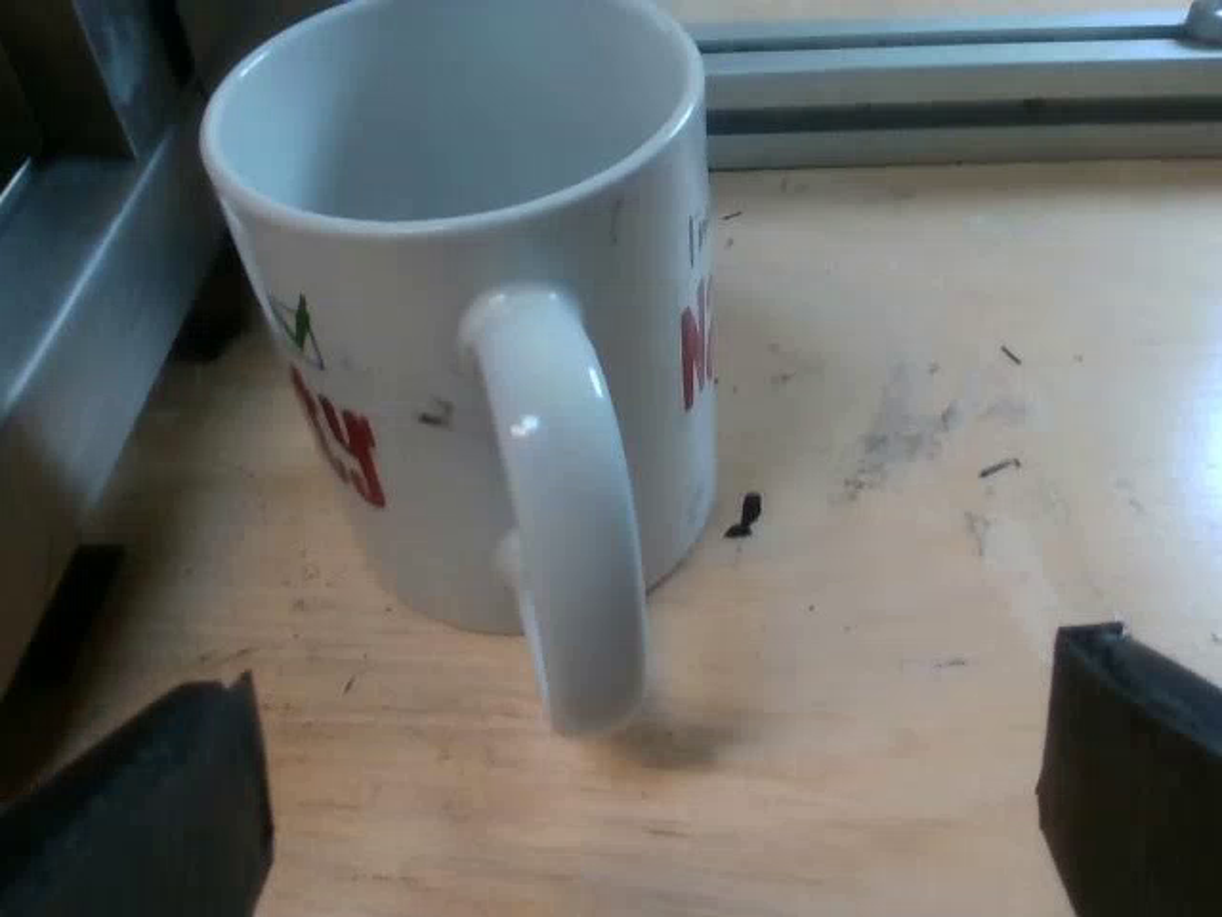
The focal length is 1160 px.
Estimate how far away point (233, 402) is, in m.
0.29
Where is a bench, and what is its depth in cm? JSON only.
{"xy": [917, 574], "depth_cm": 23.7}
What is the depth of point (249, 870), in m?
0.10
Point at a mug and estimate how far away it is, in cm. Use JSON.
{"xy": [459, 383], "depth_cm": 18.5}
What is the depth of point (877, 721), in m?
0.21
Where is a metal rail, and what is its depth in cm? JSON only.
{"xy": [955, 86], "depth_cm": 31.9}
